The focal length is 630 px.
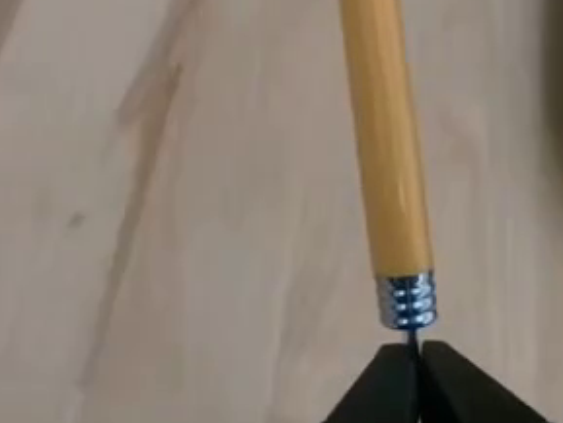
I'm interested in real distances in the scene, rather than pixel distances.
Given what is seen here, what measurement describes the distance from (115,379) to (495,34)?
0.196 m

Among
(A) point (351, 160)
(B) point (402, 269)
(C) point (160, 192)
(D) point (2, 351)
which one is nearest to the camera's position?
(B) point (402, 269)

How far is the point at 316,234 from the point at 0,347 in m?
0.087

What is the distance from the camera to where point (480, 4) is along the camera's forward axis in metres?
0.257

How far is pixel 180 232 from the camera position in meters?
0.174

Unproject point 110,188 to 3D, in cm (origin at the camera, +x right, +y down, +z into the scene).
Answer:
(-4.4, -0.6, 17.3)

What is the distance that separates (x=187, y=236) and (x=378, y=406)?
0.106 m

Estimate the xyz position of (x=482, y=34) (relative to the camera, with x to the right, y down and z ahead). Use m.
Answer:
(0.080, -0.070, 0.251)

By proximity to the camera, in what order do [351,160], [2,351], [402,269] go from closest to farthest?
[402,269], [2,351], [351,160]

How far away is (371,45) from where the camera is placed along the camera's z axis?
0.090 metres

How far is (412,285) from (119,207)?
103mm

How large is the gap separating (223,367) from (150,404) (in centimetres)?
2.0

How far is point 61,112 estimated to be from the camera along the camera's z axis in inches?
6.98

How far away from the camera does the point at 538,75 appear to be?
0.254m

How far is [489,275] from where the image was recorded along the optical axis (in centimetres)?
20.5

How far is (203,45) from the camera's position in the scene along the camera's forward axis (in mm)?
201

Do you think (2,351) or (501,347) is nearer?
(2,351)

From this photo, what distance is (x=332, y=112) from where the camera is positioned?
20.8 cm

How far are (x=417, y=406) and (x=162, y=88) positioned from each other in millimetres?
134

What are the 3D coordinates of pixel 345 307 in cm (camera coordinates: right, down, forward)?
(1.9, 2.8, 18.0)

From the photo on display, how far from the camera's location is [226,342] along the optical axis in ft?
0.543

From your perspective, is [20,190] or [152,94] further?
[152,94]

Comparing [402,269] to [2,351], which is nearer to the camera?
[402,269]
